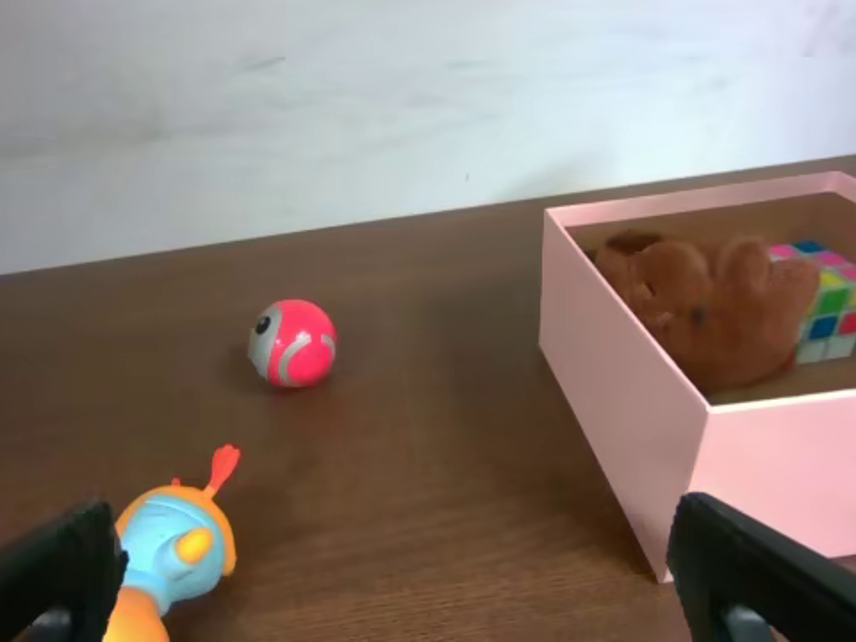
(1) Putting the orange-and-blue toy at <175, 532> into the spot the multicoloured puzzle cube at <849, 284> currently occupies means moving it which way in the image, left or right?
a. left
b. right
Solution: b. right
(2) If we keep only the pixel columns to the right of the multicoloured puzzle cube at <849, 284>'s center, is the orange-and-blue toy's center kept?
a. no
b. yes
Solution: a. no
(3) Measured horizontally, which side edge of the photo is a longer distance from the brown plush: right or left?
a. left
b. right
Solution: a. left
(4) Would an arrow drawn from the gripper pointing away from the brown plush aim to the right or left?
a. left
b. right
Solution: a. left
